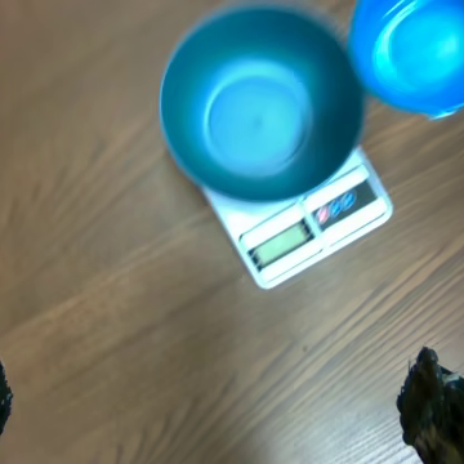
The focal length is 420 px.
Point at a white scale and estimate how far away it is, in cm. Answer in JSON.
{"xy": [290, 232], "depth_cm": 41.6}
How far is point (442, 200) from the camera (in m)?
0.426
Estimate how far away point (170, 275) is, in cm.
43.9
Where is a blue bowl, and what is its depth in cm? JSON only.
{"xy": [261, 92], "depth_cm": 40.0}
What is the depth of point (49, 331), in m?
0.444
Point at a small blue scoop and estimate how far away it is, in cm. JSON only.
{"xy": [441, 50], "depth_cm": 23.3}
